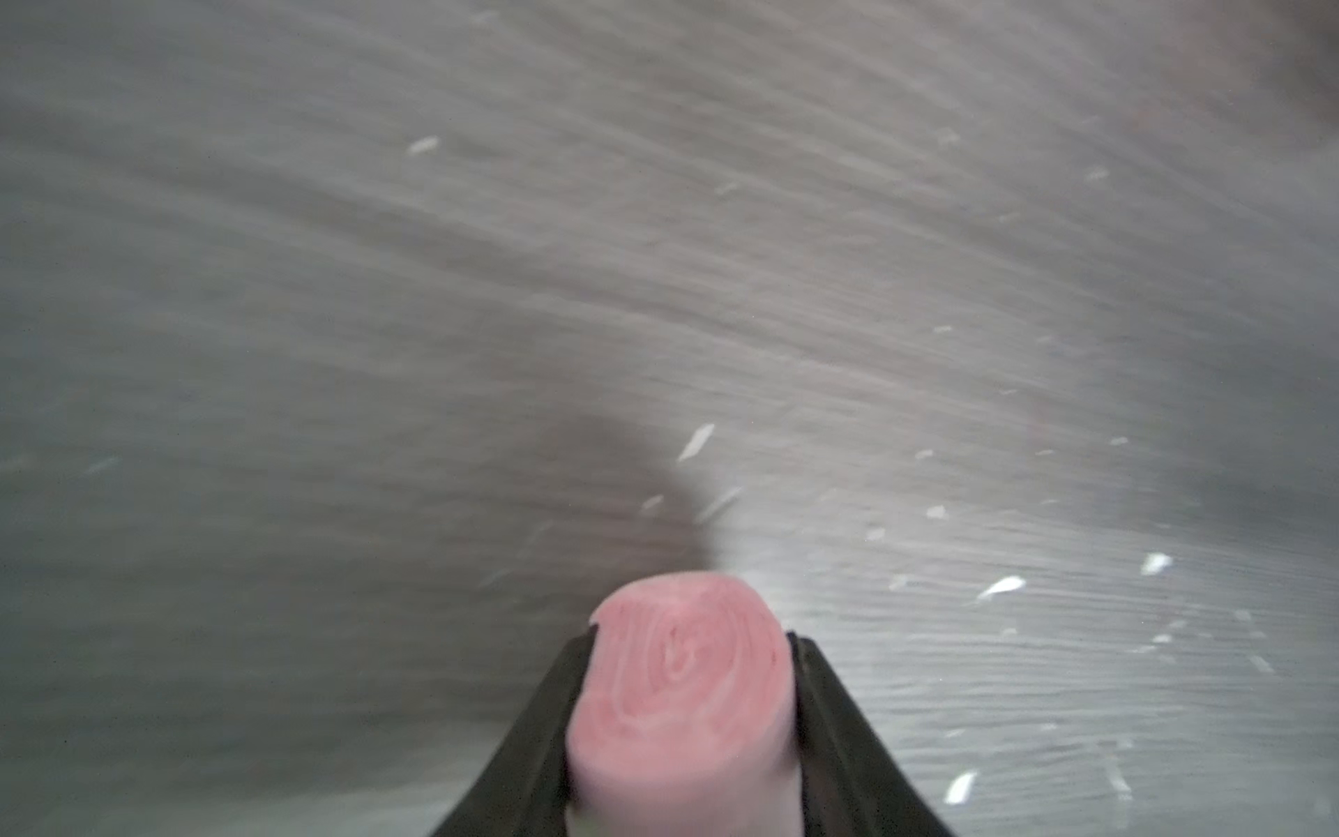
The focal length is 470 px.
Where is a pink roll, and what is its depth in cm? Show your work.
Pixel: (681, 730)
Opposite edges: (576, 704), (794, 704)
Size in pixels = 794 - 576 = 218 px
Physical size ≈ 3.3 cm
Distance = focal length × physical size / size in pixels = 470 × 3.3 / 218 = 7.1 cm
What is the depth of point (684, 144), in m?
0.10
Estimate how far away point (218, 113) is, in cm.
8.0
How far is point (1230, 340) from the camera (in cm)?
16.8
